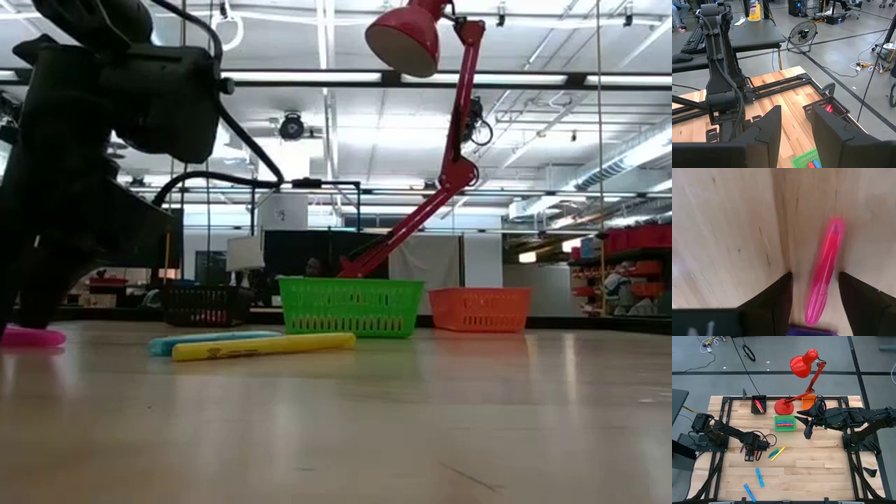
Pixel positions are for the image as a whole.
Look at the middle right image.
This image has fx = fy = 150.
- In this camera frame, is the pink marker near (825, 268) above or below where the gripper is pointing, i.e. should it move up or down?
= up
